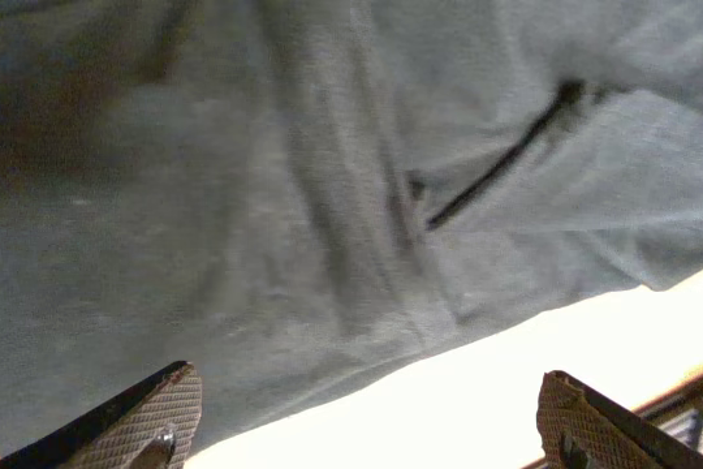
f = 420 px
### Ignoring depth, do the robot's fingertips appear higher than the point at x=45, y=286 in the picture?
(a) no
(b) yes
a

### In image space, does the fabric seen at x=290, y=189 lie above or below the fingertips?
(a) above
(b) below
a

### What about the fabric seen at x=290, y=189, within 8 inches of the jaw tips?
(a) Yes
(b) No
a

